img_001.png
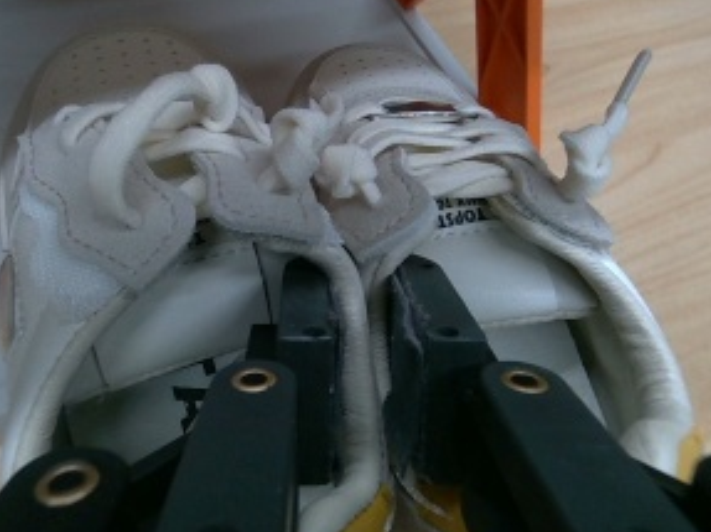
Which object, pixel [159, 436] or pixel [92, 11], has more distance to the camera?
Pixel [92, 11]
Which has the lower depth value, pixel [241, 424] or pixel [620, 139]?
Pixel [241, 424]
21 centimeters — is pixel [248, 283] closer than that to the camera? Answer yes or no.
Yes
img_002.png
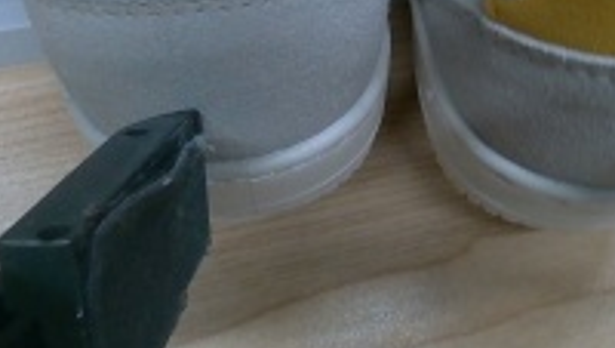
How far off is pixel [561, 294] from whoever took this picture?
About 14 centimeters
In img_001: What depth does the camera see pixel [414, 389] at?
About 8 centimeters
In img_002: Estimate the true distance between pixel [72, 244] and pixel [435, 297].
About 9 centimeters
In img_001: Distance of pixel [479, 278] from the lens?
About 11 centimeters
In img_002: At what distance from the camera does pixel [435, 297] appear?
About 14 centimeters
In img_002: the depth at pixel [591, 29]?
About 9 centimeters
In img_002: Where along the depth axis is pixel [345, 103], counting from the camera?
About 10 centimeters
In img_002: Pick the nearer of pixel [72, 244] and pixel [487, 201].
Pixel [72, 244]
